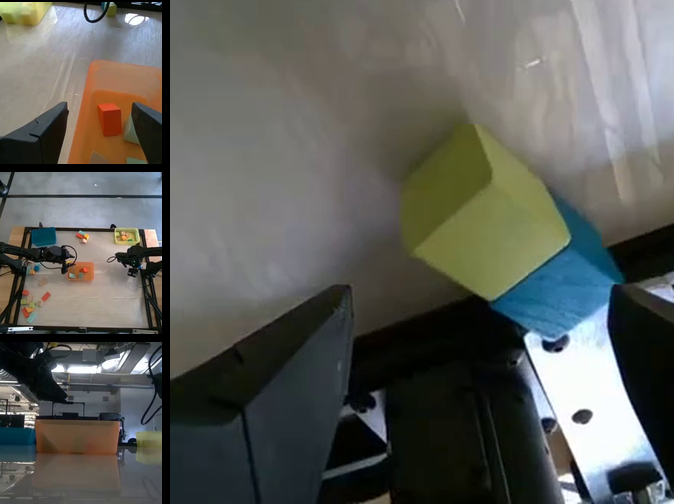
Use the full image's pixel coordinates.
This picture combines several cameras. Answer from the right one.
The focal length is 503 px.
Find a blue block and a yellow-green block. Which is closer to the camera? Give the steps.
Blue block: at (567, 285), depth ≈ 13.9 cm
Yellow-green block: at (485, 209), depth ≈ 11.6 cm
Depths: 11.6 < 13.9
Answer: yellow-green block
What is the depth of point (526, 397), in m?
0.171
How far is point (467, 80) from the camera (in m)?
0.129
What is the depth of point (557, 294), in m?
0.141
